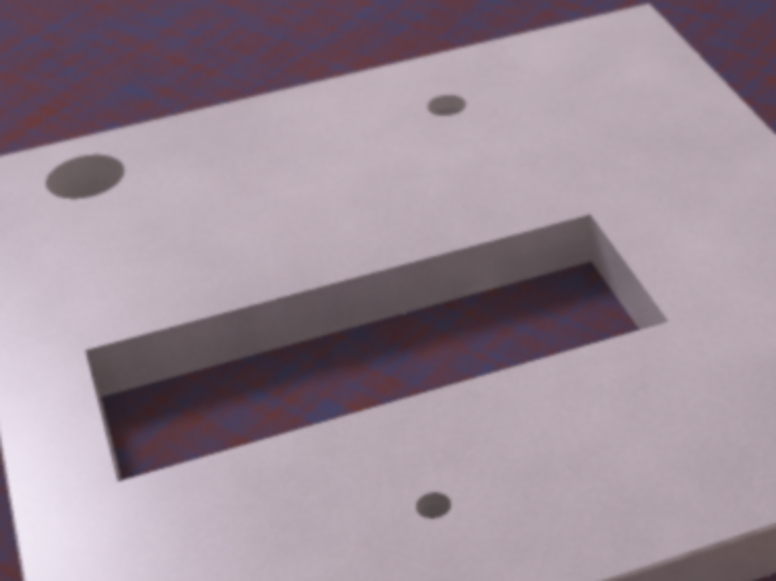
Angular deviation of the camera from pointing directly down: 52°
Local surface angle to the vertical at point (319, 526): 90°
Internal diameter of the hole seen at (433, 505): 0.006 meters
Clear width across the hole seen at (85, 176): 0.016 meters
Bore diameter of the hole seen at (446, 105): 0.008 meters
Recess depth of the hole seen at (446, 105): 0.003 meters
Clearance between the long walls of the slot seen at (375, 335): 0.035 meters
